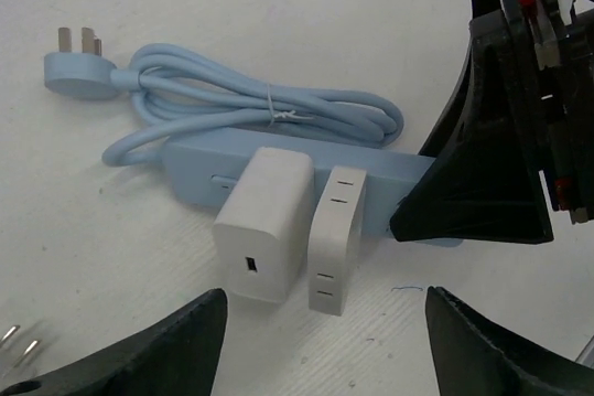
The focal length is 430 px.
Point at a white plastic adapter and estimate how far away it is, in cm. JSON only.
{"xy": [261, 225], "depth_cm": 17.2}
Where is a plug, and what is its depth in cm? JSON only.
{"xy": [81, 76], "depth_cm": 21.7}
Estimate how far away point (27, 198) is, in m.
0.242
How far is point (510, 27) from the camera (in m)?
0.133
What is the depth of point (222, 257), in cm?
18.4
